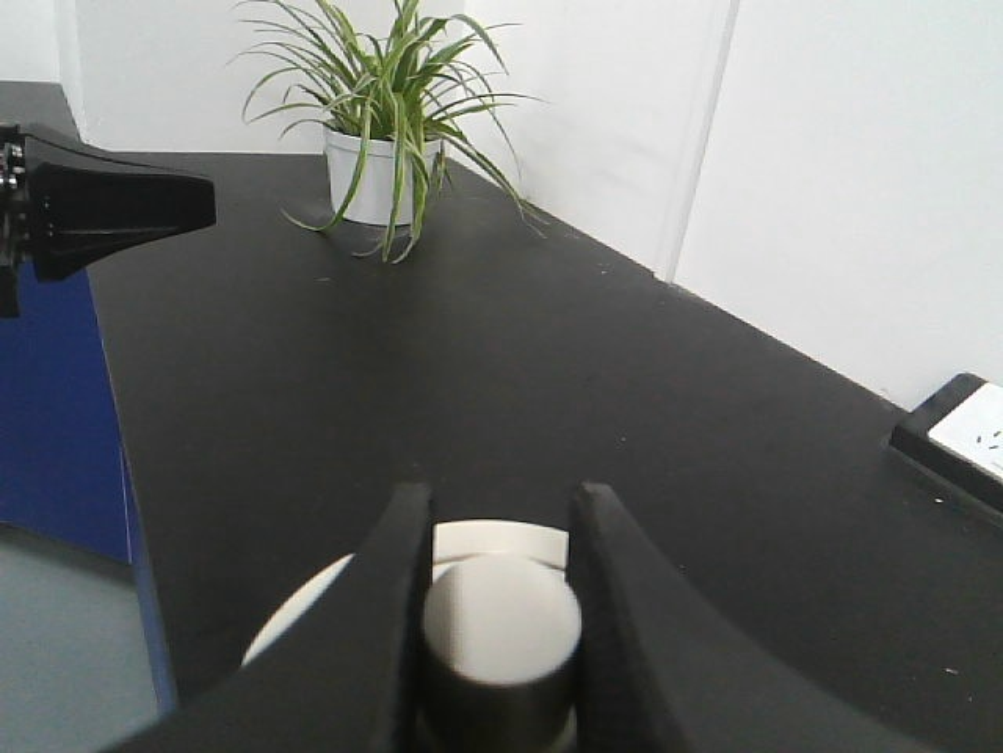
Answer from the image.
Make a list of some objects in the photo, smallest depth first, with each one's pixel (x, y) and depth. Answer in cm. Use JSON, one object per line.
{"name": "white power strip", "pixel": [972, 432], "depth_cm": 69.9}
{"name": "green potted plant", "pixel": [389, 109], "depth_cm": 107.9}

